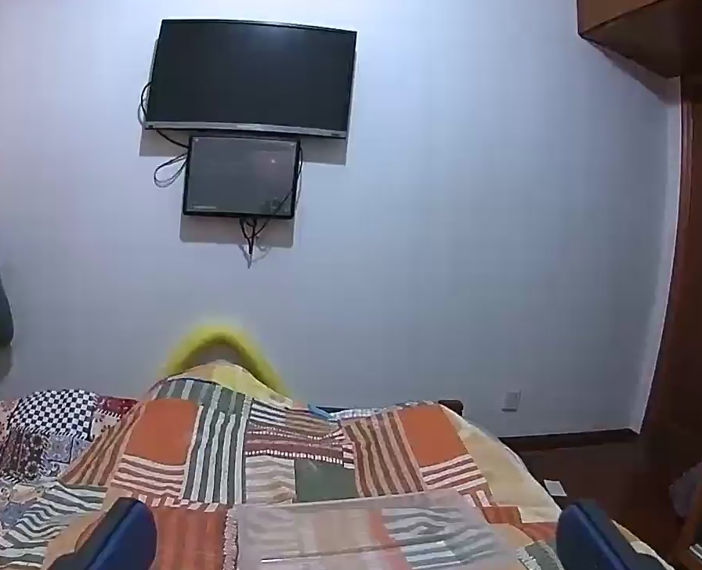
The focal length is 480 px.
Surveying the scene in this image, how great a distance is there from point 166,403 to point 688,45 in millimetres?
2421

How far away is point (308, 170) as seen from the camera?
174.7 centimetres

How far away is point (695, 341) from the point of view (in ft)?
6.171

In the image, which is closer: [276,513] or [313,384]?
[276,513]

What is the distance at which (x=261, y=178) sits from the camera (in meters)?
1.639

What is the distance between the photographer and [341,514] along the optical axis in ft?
1.918

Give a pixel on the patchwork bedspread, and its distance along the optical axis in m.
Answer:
(232, 454), 0.771 m

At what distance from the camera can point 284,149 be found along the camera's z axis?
5.394ft

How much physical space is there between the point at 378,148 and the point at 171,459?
1389 millimetres

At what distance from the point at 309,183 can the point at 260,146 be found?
23.3 cm

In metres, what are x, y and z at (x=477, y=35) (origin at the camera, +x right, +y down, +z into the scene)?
(0.523, -1.088, 1.819)

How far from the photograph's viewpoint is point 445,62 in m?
1.806

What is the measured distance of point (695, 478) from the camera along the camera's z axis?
1414mm

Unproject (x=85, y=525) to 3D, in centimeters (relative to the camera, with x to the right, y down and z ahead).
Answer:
(-32.1, 27.2, 45.7)

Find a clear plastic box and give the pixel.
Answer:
[365, 564]

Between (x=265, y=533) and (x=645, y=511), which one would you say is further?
(x=645, y=511)

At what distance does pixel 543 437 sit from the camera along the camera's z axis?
213.1 cm

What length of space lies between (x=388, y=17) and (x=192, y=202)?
3.478 ft
